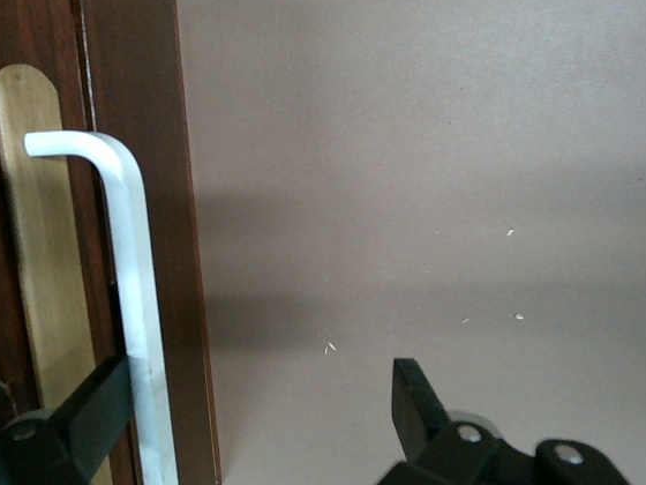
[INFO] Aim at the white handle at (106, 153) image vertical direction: Up
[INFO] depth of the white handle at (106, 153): 134 mm
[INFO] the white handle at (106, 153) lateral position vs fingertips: 44 mm to the left
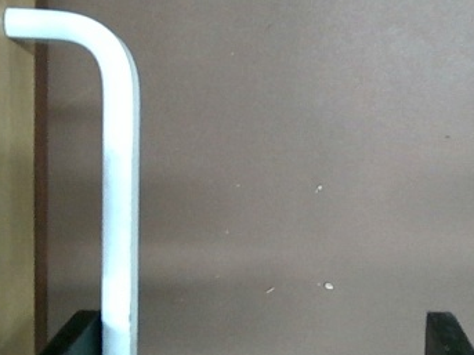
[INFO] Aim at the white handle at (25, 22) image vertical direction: Up
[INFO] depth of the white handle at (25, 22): 140 mm
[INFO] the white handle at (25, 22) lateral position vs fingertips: 62 mm to the left
